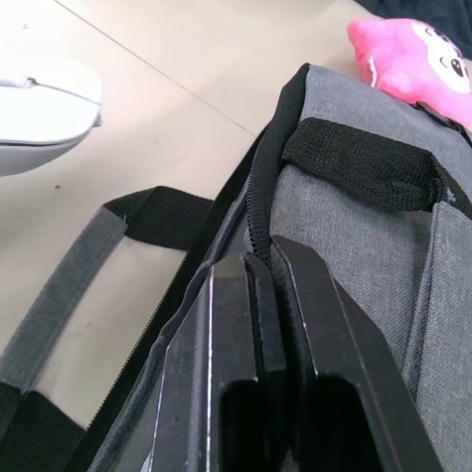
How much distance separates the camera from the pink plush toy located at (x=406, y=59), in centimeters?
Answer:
~25.8 centimeters.
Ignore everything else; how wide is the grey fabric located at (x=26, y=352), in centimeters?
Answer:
~1.8 centimeters.
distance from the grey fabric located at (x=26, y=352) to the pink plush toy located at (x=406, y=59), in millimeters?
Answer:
~285 millimeters.
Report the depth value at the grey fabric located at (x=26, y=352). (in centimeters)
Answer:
~17.3 centimeters.
